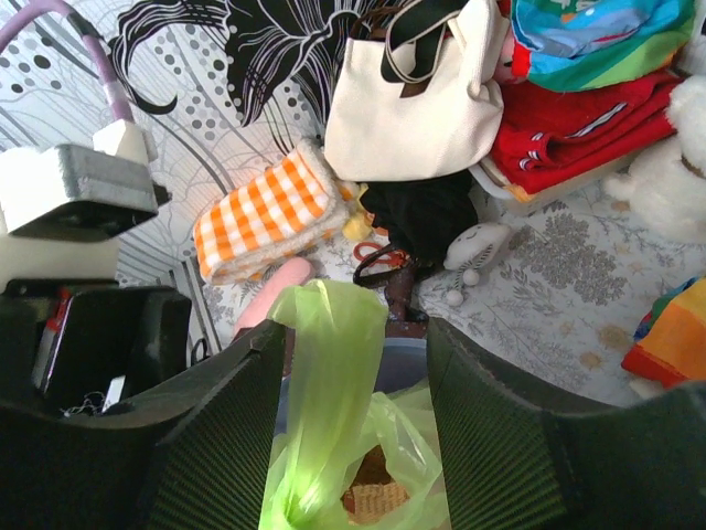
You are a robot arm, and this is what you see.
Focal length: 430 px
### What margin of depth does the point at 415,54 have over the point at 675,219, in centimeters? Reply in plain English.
Approximately 9.7 cm.

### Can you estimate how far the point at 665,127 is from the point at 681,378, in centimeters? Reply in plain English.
The distance is about 26.9 cm.

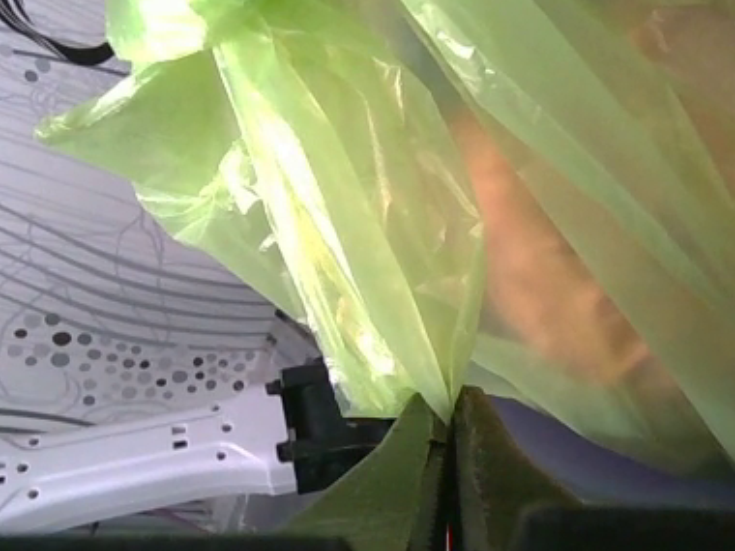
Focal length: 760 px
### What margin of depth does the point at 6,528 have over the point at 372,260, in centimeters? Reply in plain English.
Approximately 28.1 cm.

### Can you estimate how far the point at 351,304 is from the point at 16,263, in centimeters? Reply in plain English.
The distance is about 65.6 cm.

